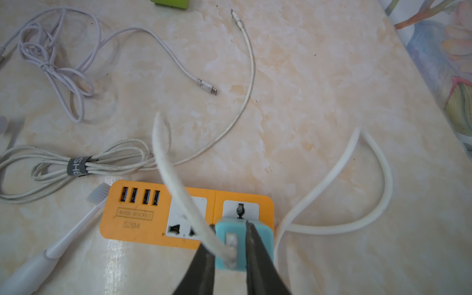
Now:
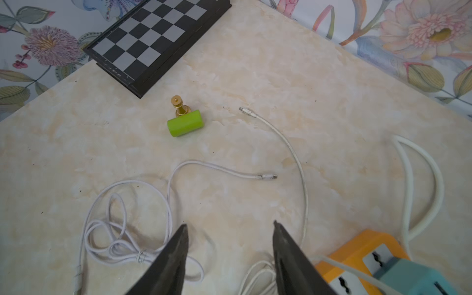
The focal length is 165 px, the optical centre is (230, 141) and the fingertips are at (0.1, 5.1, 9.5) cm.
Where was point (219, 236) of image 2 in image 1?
[126, 106]
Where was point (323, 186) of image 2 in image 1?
[255, 132]
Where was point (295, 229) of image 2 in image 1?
[196, 147]
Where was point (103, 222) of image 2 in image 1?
[42, 28]
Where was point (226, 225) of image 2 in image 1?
[139, 101]
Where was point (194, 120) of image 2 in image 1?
out of view
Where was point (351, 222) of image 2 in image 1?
[256, 179]
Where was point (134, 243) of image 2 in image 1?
[51, 58]
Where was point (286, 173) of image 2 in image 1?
[228, 97]
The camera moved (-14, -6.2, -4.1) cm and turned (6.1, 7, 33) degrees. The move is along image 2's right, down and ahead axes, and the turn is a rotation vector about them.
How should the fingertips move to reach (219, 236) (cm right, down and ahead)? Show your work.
In image 1: (126, 106)
Lens distortion: small
Without the rotation = (126, 106) rotated by (-6.1, -7, -33) degrees = (98, 195)
Shift in x = 98 - 219 = -121 px
Pixels from centre = 98 - 230 = -132 px
Depth = (focal length * move right - pixels from centre * move ahead) / shift = (165 * (-14) - (-132) * (-4.1)) / (-121) = (-2310 - 541.2) / (-121) = -2851.2 / (-121) = 23.6 cm
Right of the camera ~ -1.5 cm
Down from the camera ~ 12.7 cm
Offset = (right, down, depth) - fingertips = (-1.5, 12.7, 23.6) - (0.1, 5.1, 9.5) = (-1.6, 7.6, 14.1) cm
Between the fingers? no
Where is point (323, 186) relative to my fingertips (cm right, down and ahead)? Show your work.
In image 1: (255, 132)
Lens distortion: small
Without the rotation = (255, 132) rotated by (-6.1, -7, -33) degrees = (232, 142)
Shift in x = 232 - 323 = -91 px
Pixels from centre = 232 - 230 = 2 px
Depth = (focal length * move right - pixels from centre * move ahead) / shift = (165 * (-14) - 2 * (-4.1)) / (-91) = (-2310 - (-8.2)) / (-91) = -2301.8 / (-91) = 25.3 cm
Right of the camera ~ 14.3 cm
Down from the camera ~ 6.4 cm
Offset = (right, down, depth) - fingertips = (14.3, 6.4, 25.3) - (0.1, 5.1, 9.5) = (14.2, 1.3, 15.8) cm
Between the fingers? no
